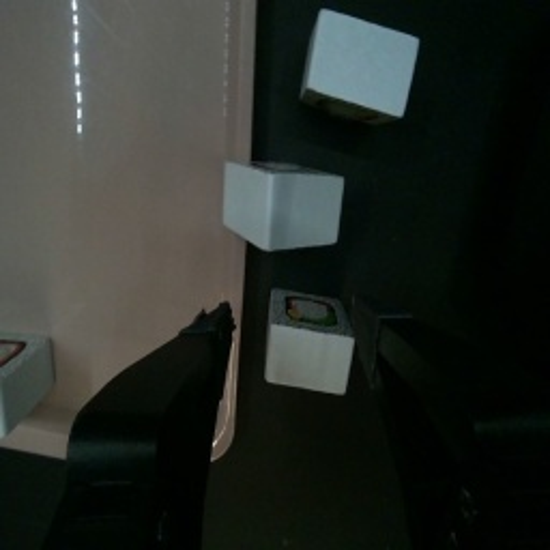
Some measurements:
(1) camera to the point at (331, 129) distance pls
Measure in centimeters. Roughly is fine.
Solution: That's 19 cm.
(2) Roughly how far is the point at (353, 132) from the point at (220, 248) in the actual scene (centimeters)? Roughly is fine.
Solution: Somewhere around 9 cm.
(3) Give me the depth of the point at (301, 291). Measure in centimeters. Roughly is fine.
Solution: Its depth is about 20 cm.
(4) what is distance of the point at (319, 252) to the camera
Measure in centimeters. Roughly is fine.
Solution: It's 20 cm away.
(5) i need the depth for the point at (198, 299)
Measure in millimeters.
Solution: It's about 201 mm away.
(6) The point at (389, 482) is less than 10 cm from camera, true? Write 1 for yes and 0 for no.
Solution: 0
